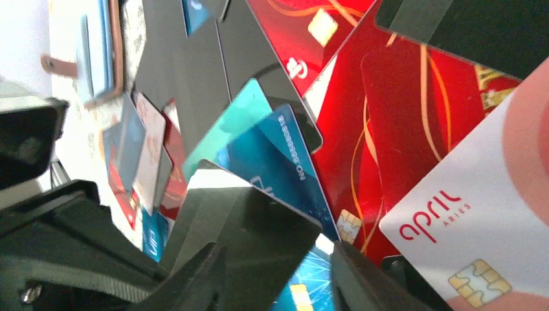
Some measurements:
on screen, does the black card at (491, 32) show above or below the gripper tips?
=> Above.
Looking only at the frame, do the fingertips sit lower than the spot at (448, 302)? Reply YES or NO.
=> NO.
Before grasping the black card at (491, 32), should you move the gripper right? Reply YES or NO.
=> YES.
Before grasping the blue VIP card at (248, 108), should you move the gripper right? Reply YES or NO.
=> NO.
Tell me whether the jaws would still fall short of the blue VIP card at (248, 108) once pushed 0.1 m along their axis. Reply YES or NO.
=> NO.
